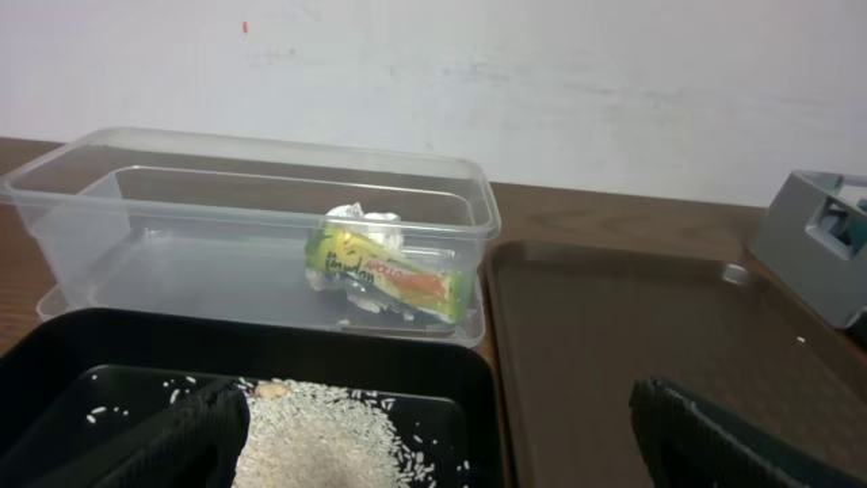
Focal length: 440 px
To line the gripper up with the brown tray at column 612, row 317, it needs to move 15.5 cm right.
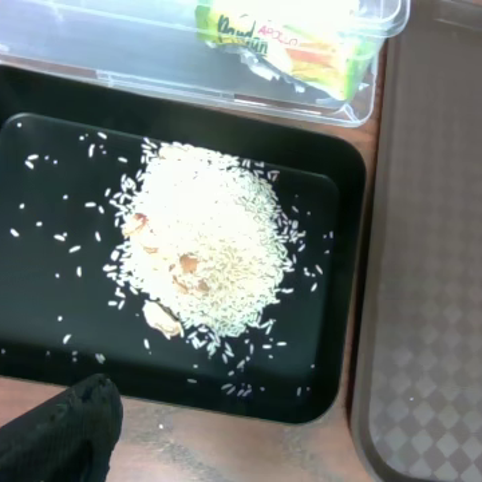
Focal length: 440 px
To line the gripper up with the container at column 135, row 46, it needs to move 12.0 cm left.
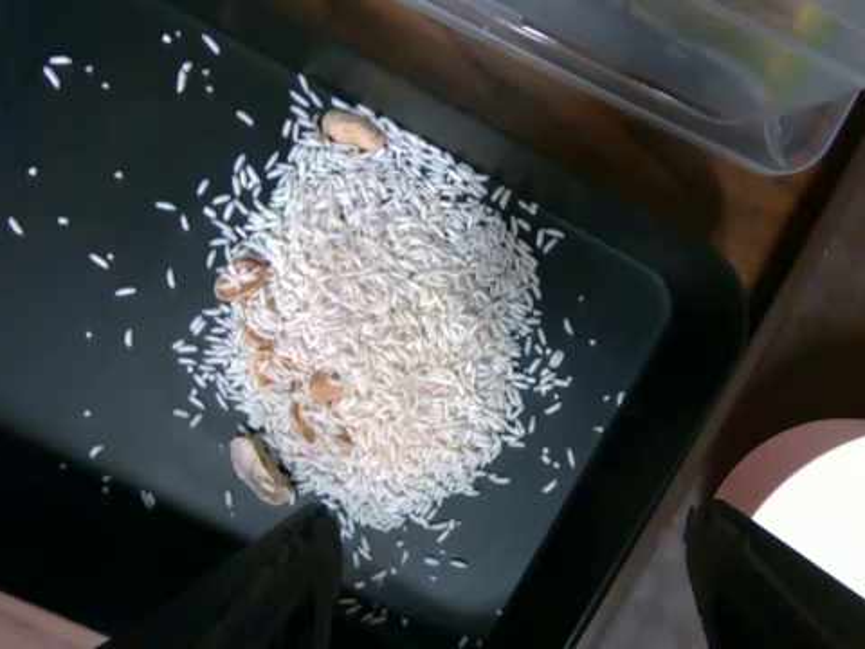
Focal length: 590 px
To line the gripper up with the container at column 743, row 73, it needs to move 7.2 cm right.
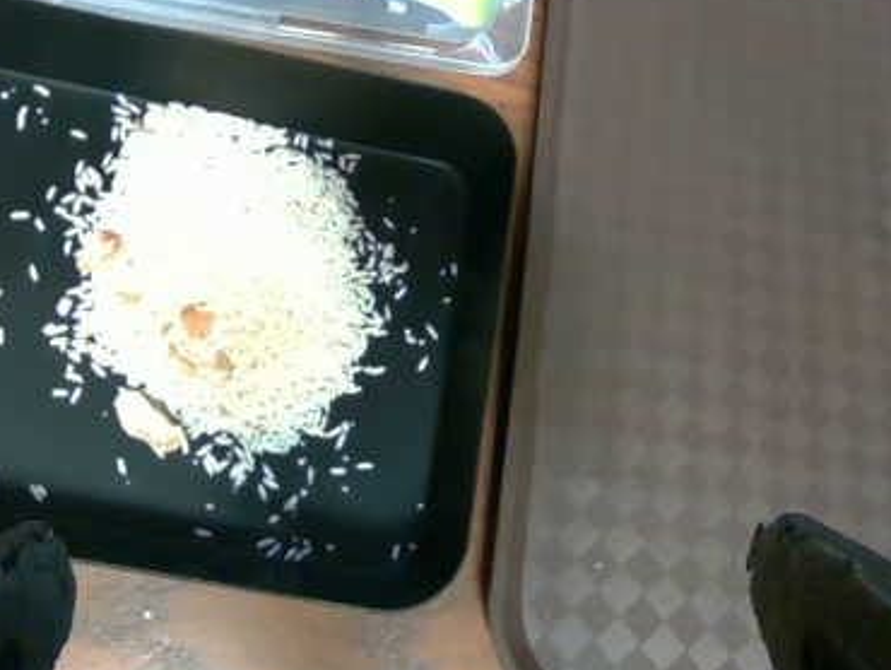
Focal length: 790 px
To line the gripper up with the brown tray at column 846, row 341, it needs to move 19.0 cm right.
